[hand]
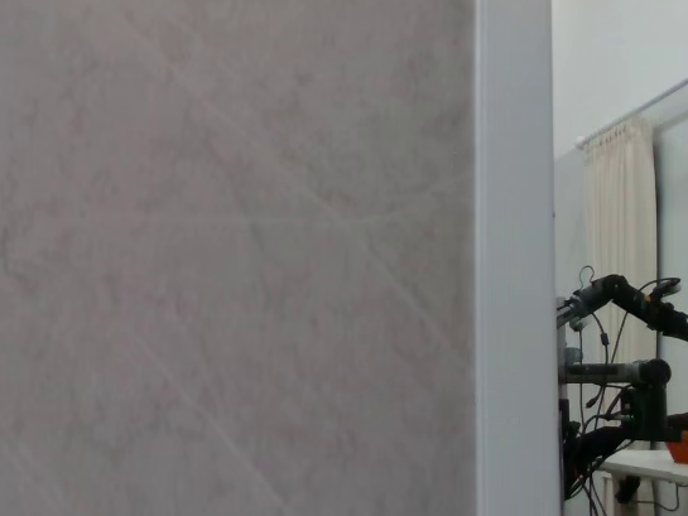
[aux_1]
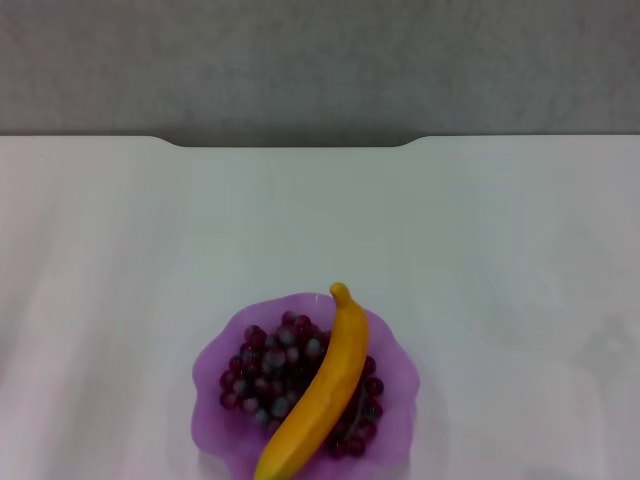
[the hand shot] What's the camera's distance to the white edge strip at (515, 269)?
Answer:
Roughly 53.1 cm
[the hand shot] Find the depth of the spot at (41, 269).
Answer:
Roughly 48.3 cm
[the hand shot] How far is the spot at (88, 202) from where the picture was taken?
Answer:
Roughly 49.4 cm
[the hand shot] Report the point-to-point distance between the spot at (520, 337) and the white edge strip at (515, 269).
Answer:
Roughly 4.8 cm
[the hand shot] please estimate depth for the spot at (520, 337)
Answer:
Roughly 52.4 cm
